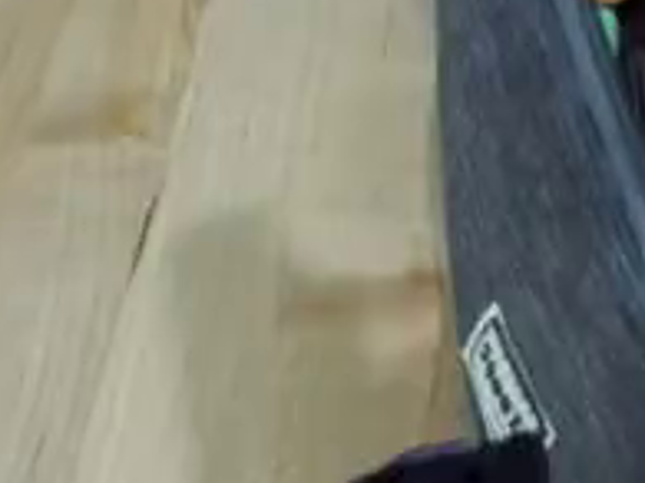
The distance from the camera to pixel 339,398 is 32 centimeters.
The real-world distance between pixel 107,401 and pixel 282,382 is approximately 5 centimeters.
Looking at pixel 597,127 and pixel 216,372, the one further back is pixel 216,372.
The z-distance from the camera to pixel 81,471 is 33 centimeters.
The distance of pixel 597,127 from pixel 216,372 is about 14 centimeters.
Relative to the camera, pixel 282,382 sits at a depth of 33 centimeters.
